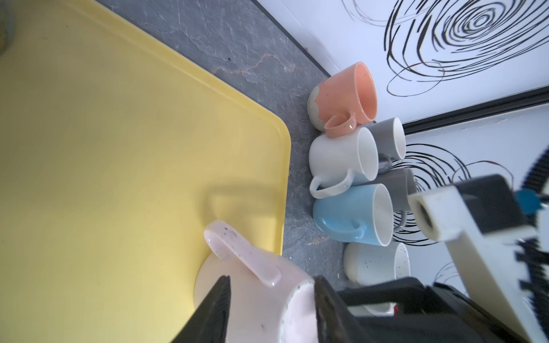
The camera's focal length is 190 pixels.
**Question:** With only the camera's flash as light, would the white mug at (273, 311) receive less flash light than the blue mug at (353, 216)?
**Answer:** no

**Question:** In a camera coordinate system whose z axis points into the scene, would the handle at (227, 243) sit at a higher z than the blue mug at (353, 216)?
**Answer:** no

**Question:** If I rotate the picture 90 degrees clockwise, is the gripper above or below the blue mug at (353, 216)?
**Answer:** above

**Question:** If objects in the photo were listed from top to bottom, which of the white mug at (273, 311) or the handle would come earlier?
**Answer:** the handle

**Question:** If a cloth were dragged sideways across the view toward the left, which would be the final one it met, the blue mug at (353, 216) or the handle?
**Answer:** the handle

